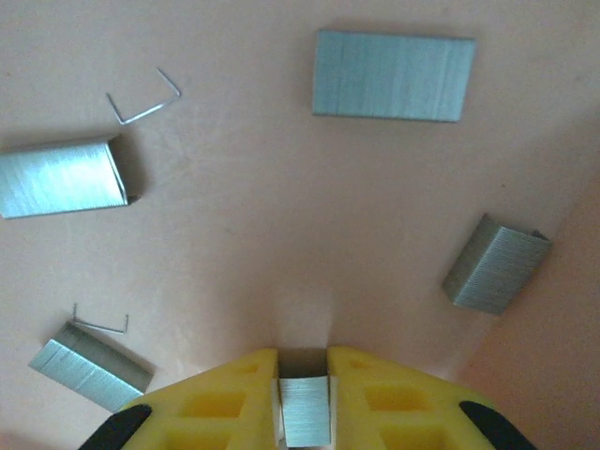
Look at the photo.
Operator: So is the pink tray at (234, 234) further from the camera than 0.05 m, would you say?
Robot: Yes.
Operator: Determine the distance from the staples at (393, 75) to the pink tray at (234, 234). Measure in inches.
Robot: roughly 1.6 in
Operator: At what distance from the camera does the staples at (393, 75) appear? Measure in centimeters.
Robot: Its depth is about 5.6 cm.
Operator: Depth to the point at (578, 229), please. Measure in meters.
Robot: Roughly 0.069 m from the viewpoint.
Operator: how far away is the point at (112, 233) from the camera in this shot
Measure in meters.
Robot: Depth: 0.074 m.
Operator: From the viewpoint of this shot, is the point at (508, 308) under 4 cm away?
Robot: No.
